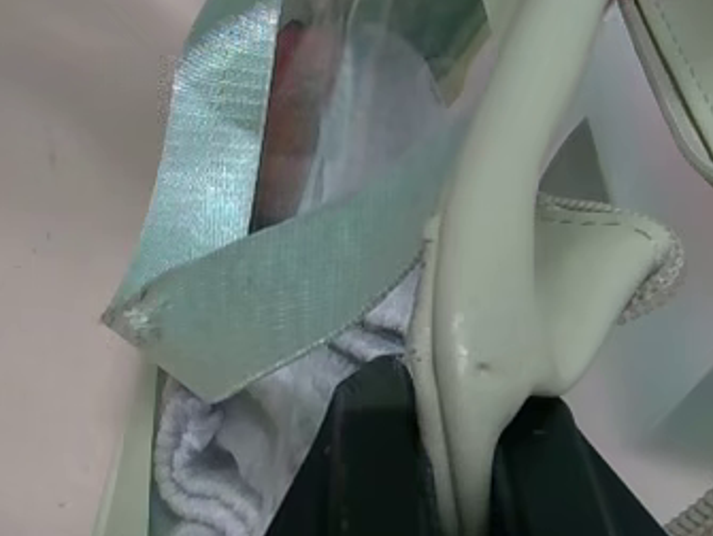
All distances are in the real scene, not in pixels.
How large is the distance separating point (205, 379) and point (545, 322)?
62 mm

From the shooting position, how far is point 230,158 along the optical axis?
157 mm

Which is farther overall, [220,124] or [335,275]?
[220,124]

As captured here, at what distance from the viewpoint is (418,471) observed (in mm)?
66

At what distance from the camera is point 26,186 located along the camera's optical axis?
232 mm

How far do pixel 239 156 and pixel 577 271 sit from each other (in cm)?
8.6

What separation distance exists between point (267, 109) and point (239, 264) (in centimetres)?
5.6

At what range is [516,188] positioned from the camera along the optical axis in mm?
84

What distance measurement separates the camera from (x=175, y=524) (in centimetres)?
17.9

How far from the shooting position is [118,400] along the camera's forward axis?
0.685 feet

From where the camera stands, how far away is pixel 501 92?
9.0cm

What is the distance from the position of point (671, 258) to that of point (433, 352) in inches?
1.34

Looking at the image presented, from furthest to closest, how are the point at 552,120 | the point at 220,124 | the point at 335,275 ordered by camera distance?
the point at 220,124
the point at 335,275
the point at 552,120

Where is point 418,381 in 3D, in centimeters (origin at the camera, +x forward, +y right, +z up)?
(7.3, 0.5, -1.0)

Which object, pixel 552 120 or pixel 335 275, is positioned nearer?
pixel 552 120

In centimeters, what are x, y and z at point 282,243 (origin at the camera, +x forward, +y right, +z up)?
(12.0, -1.1, 0.3)

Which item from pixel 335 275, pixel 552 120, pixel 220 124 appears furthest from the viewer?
pixel 220 124

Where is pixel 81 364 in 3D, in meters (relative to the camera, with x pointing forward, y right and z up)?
(0.210, -0.069, -0.024)

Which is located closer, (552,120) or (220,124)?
(552,120)

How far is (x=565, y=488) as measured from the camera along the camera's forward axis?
0.066 m

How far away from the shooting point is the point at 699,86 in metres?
0.136

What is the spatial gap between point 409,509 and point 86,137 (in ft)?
0.706
